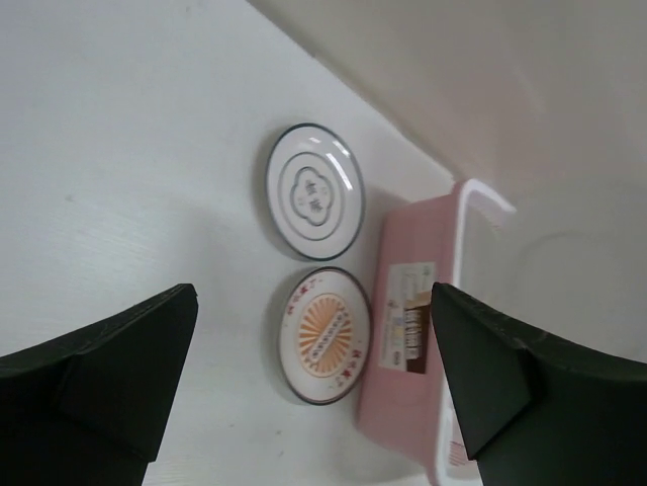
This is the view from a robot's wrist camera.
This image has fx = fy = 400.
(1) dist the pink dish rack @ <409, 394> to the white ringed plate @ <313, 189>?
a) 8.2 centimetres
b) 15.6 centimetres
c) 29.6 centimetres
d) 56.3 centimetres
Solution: c
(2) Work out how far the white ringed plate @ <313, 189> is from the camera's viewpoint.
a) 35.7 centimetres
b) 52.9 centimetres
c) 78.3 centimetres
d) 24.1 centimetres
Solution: b
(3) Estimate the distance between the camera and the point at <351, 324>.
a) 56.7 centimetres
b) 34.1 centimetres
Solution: a
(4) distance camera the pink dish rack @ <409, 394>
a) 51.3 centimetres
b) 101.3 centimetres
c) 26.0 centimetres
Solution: a
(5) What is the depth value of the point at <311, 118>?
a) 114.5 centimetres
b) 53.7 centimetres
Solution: b
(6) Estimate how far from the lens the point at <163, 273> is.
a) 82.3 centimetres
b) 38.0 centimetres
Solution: b
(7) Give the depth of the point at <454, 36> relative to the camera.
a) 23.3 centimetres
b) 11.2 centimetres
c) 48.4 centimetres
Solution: c
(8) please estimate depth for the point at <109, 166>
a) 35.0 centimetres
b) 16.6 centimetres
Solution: a
